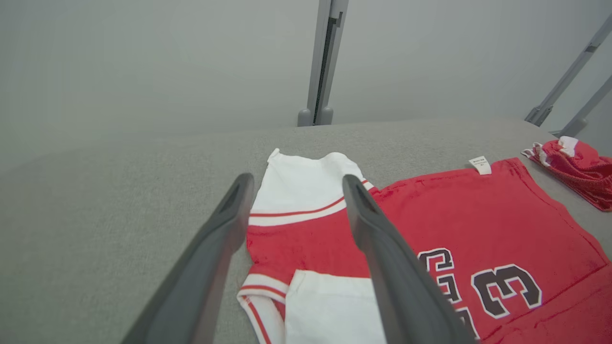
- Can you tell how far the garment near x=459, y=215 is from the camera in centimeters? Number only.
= 29.8
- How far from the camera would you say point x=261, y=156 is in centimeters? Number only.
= 36.2
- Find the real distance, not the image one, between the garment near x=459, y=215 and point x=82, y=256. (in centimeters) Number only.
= 43.1
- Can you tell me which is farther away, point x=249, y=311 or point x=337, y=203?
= point x=337, y=203
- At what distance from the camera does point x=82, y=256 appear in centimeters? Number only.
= 22.8
